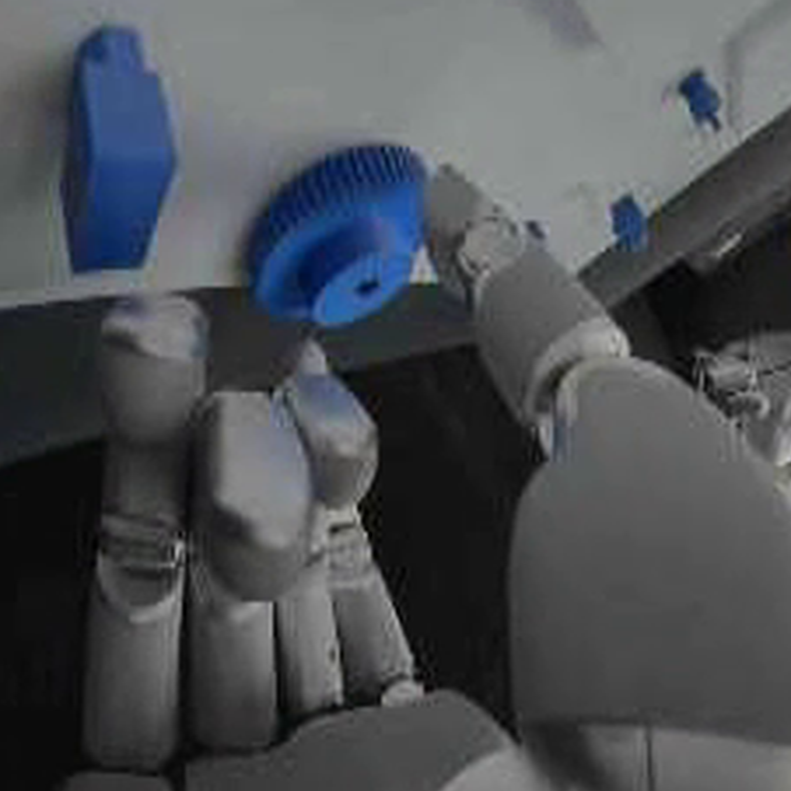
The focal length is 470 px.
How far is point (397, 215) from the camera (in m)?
0.125
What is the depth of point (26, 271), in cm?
8.1
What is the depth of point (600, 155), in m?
0.190
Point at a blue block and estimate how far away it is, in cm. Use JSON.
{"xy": [117, 152], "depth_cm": 4.9}
